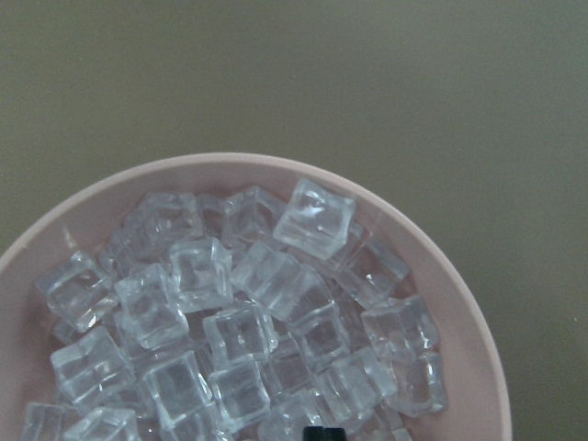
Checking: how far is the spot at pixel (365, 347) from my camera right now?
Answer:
18.3 centimeters
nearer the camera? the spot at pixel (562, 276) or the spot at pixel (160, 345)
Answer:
the spot at pixel (160, 345)
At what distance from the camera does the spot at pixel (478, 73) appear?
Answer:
25.9 centimeters
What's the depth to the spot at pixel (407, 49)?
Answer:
25.7 centimeters
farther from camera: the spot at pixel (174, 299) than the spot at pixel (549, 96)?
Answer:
no
